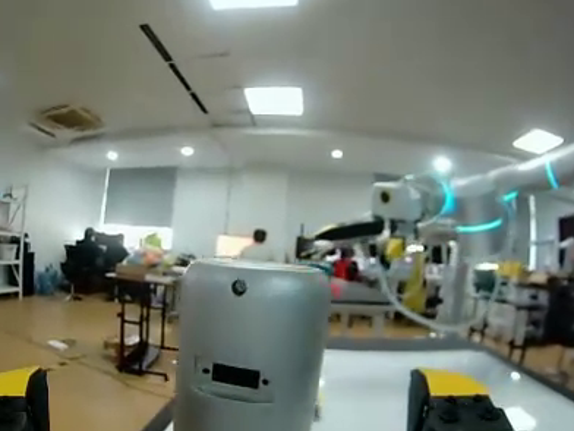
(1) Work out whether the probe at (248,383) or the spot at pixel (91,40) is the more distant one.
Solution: Farther: the spot at pixel (91,40)
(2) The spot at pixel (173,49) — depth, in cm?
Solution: I'd estimate 228.4cm.
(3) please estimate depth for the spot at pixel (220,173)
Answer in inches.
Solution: I'd say 199.7in.
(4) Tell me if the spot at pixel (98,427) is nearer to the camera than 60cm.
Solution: no
